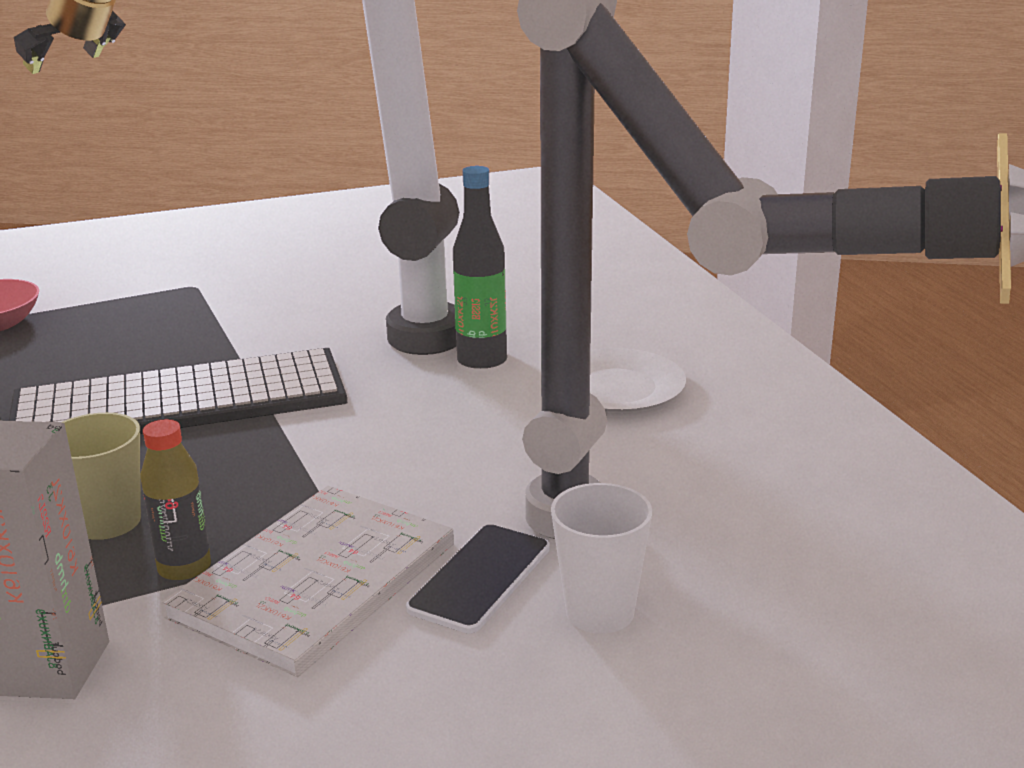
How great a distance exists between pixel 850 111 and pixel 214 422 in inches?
74.19

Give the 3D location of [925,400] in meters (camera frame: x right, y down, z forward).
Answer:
(1.078, 0.043, 3.242)

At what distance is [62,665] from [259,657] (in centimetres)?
14.8

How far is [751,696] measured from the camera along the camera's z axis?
0.94m

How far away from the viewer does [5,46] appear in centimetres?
434.7

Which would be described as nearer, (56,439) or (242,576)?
(56,439)

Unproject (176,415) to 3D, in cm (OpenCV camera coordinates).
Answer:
(-36.0, 3.4, 133.6)

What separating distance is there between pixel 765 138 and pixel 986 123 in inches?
51.95

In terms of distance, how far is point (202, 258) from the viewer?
180.1 cm

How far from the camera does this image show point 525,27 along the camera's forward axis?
94.2cm

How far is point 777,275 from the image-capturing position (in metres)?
2.98

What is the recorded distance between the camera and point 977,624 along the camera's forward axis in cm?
101.2

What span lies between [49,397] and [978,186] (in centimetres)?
99.2

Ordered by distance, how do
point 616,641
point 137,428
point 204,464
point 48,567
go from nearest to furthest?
point 48,567 → point 616,641 → point 137,428 → point 204,464

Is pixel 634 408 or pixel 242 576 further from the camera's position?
pixel 634 408

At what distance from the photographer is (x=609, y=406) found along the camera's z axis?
4.385ft

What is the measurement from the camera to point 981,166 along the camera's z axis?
3.94m

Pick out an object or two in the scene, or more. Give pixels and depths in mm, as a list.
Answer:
- bottle (479, 278): 1405 mm
- cup (106, 471): 1112 mm
